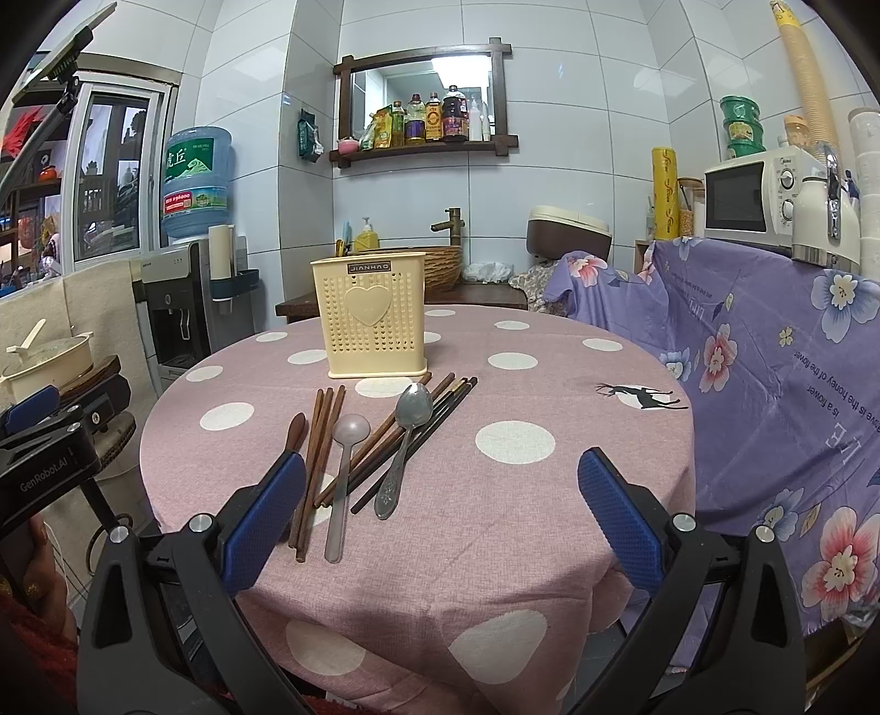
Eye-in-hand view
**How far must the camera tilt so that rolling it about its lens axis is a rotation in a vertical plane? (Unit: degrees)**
20 degrees

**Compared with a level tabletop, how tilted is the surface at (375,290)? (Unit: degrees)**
90 degrees

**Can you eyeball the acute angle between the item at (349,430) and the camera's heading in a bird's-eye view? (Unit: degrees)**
1 degree

